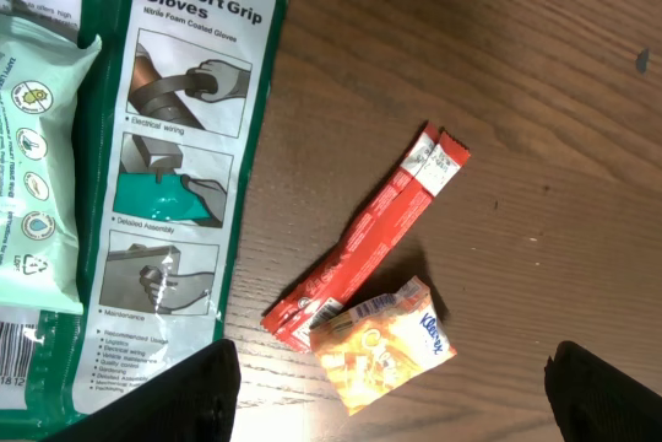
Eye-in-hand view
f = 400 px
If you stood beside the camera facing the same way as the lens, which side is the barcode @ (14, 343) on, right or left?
Left.
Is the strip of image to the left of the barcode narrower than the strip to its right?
Yes.
